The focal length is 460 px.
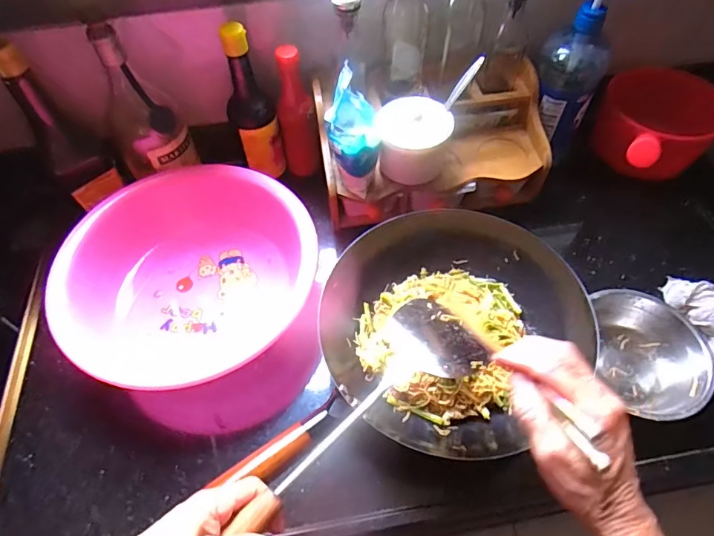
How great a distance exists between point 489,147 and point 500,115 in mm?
63

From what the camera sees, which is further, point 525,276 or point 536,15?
point 536,15

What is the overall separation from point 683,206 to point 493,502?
95.2cm

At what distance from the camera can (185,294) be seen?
633 millimetres

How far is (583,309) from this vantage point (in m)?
0.49

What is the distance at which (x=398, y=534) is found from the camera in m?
1.32

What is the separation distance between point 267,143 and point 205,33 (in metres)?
0.20

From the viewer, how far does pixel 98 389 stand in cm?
56.0

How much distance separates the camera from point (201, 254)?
0.66 meters

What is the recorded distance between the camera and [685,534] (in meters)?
1.49

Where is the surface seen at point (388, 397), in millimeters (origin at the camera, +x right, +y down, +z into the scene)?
(36, 150, 529)

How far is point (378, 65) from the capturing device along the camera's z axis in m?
0.66

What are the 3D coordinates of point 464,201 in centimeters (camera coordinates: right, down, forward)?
(16.2, -10.0, 68.9)

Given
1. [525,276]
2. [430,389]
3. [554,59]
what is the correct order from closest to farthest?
[430,389], [525,276], [554,59]

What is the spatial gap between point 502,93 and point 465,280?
11.54 inches

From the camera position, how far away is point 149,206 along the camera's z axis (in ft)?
2.04

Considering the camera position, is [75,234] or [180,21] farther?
[180,21]

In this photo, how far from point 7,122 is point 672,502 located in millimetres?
2119

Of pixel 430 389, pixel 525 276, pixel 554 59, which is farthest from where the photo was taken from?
pixel 554 59

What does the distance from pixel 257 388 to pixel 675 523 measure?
1.67m

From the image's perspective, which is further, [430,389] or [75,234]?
[75,234]

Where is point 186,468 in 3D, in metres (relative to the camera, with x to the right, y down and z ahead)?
(-0.193, 0.227, 0.517)

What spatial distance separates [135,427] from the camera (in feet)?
1.75
